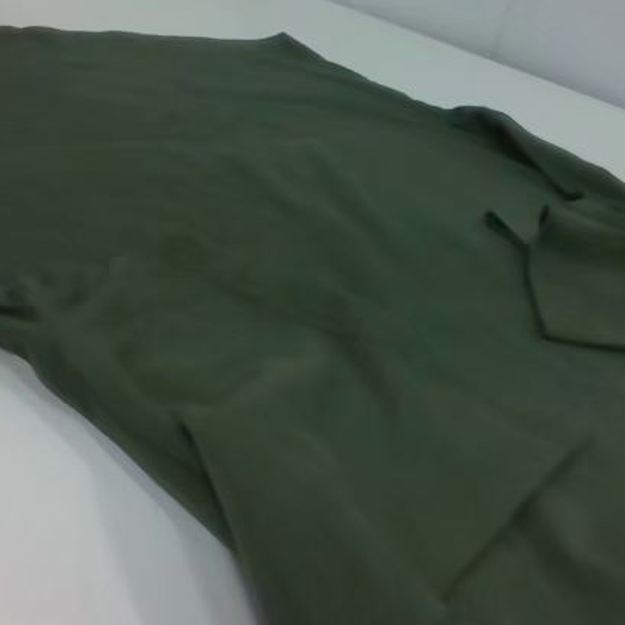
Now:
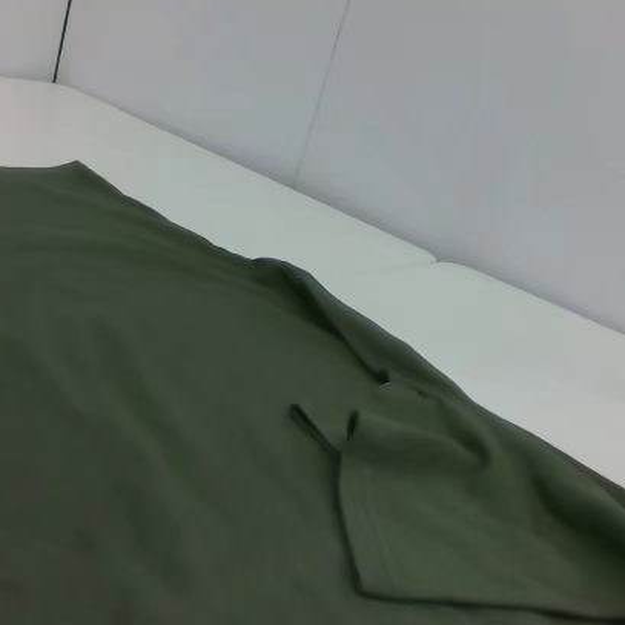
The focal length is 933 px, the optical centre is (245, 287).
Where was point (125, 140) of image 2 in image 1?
[326, 21]
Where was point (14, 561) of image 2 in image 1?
[251, 287]
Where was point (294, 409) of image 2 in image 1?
[488, 215]
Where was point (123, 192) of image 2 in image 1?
[326, 59]
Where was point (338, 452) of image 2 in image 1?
[529, 246]
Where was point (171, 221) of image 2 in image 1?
[372, 80]
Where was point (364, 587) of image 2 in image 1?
[549, 332]
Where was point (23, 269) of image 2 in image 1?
[241, 111]
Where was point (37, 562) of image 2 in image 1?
[269, 290]
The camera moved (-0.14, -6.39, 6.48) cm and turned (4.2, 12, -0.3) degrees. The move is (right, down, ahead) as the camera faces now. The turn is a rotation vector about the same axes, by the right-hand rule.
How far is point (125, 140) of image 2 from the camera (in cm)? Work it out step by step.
Match in image 1: (326, 21)
Lens distortion: small
Without the rotation = (326, 21) rotated by (-4.2, -12, 0.3) degrees = (131, 93)
Parallax in y = 93 - 140 = -47 px
Pixels from centre = 93 - 287 = -194 px
Depth = (focal length * move down - pixels from centre * move ahead) / parallax = (933 * (-6.39) - (-194) * 6.48) / (-47) = (-5961.87 - (-1257.12)) / (-47) = -4704.75 / (-47) = 100.1 cm
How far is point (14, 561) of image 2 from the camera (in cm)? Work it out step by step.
Match in image 1: (251, 287)
Lens distortion: small
Without the rotation = (251, 287) rotated by (-4.2, -12, 0.3) degrees = (52, 356)
Parallax in y = 356 - 561 = -205 px
Pixels from centre = 356 - 287 = 69 px
Depth = (focal length * move down - pixels from centre * move ahead) / parallax = (933 * (-6.39) - 69 * 6.48) / (-205) = (-5961.87 - 447.12) / (-205) = -6408.99 / (-205) = 31.3 cm
